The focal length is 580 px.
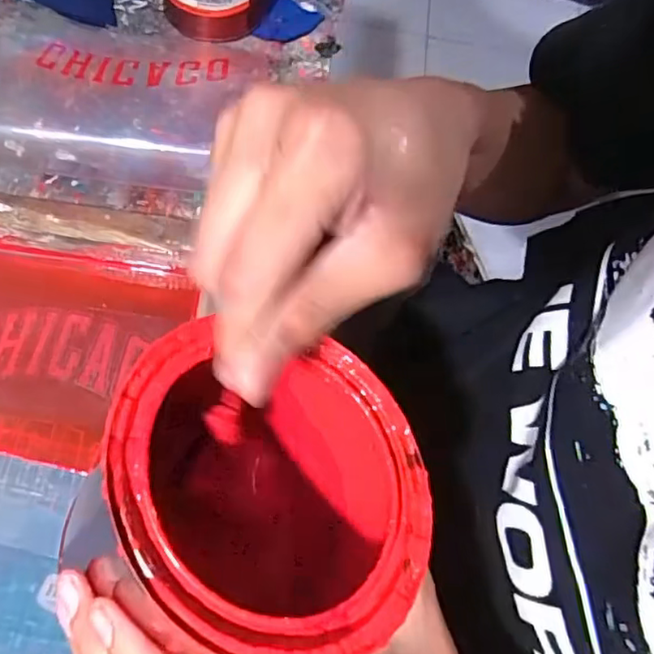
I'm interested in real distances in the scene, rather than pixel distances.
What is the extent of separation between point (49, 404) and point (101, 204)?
170 mm

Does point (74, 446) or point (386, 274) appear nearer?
point (386, 274)

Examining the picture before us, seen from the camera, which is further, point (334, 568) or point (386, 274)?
point (334, 568)

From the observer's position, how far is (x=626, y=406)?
0.27 metres

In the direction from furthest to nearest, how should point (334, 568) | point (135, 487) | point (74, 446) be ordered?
point (74, 446)
point (334, 568)
point (135, 487)

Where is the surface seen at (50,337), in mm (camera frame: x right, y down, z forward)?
(-210, 7, 416)

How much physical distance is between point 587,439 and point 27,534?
0.33m

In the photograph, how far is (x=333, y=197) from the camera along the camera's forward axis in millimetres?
157

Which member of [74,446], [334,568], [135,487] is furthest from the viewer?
[74,446]

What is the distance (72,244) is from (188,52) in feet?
0.81

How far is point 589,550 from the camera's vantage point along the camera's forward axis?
0.29 meters

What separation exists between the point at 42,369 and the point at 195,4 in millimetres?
355

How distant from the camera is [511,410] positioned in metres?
0.35

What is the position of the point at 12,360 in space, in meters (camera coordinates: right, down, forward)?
(-0.233, 0.024, 0.406)

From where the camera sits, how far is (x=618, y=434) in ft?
0.91

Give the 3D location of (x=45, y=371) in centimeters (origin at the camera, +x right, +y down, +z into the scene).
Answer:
(-20.8, 3.1, 40.8)

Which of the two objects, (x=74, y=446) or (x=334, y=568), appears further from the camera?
(x=74, y=446)

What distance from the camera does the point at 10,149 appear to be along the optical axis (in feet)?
1.49

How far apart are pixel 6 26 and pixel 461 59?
1232 mm

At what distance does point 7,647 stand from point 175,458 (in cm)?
19.2

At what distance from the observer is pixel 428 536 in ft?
0.70

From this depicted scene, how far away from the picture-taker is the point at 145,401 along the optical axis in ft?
0.62

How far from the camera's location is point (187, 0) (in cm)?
48.7
